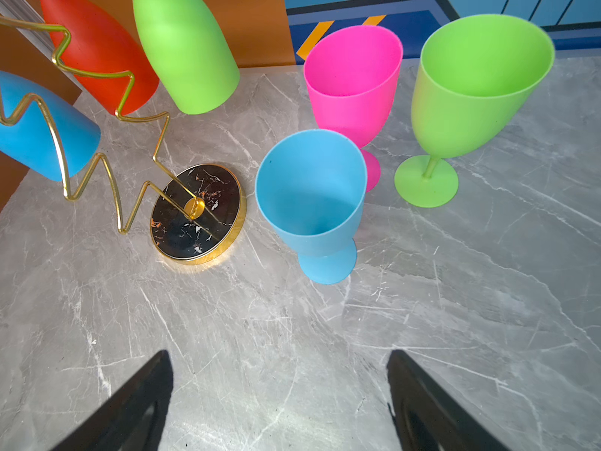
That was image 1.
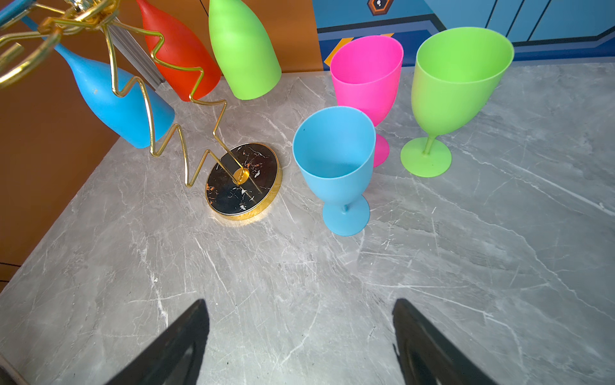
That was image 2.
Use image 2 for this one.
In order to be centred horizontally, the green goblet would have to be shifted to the left.
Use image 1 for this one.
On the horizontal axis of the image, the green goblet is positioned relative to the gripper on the right.
